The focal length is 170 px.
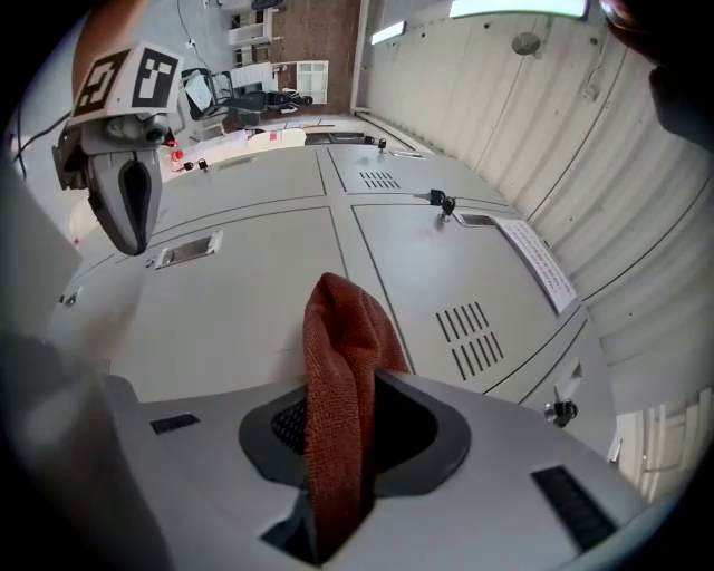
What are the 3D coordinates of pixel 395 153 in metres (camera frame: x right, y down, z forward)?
(0.101, -0.358, 0.380)

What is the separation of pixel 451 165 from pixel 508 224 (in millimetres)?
268

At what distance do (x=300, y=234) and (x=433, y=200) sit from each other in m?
0.178

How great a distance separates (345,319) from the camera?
0.355ft

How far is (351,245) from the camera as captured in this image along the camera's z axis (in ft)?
0.608

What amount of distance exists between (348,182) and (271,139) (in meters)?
1.437

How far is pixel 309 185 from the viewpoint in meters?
0.247

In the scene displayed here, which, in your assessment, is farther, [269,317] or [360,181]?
[360,181]

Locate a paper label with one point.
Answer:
(537, 263)

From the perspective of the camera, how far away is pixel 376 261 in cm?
17.7

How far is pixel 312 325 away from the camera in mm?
104

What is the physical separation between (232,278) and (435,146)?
2.590 meters

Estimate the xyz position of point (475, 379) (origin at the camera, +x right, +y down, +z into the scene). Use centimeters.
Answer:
(10.6, 8.5, 12.2)

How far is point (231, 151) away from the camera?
92.7 centimetres

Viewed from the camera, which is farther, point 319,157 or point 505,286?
point 319,157

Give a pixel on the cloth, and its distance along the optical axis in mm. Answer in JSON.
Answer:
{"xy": [345, 345], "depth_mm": 102}

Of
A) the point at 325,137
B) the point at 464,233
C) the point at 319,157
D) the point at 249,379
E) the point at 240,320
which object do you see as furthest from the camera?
the point at 325,137

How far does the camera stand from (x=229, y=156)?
3.133ft

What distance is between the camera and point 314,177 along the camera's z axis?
10.33 inches

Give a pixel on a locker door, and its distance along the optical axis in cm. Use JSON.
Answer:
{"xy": [245, 312], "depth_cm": 13.5}
